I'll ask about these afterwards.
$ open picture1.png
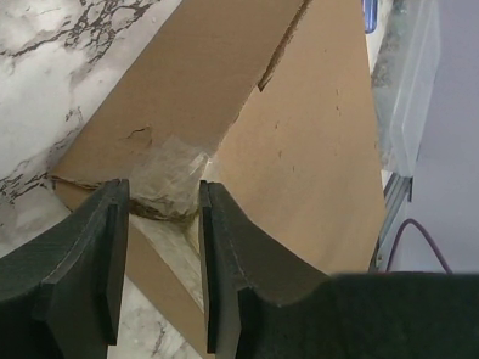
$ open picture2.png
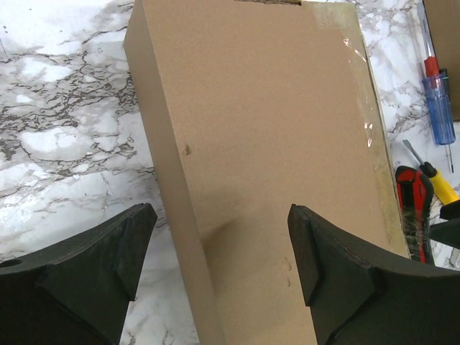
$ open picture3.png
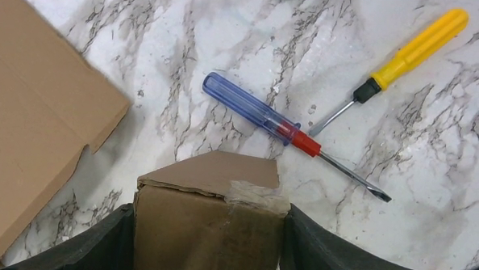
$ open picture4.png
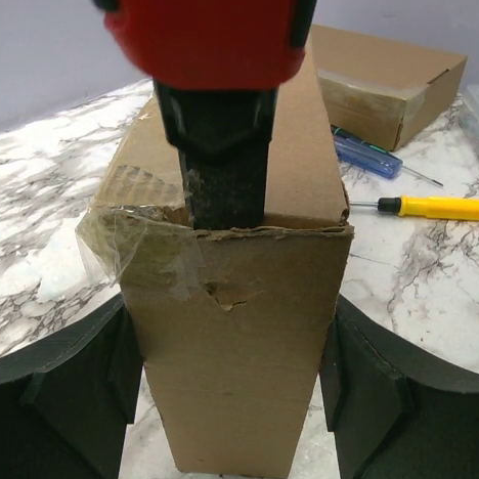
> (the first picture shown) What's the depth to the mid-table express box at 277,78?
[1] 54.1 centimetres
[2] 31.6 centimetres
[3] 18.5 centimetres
[3] 18.5 centimetres
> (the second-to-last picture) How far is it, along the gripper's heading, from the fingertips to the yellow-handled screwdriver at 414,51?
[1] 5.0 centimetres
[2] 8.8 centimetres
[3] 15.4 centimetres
[3] 15.4 centimetres
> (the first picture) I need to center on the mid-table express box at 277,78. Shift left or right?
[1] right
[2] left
[1] right
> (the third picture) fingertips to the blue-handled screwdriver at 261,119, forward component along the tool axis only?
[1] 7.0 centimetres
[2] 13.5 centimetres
[2] 13.5 centimetres
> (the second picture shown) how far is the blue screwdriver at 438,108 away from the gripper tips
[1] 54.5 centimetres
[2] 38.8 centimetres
[2] 38.8 centimetres
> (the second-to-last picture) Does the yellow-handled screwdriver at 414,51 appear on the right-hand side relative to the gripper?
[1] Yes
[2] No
[1] Yes
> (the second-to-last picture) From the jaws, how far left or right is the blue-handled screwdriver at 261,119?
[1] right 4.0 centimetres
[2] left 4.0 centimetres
[1] right 4.0 centimetres
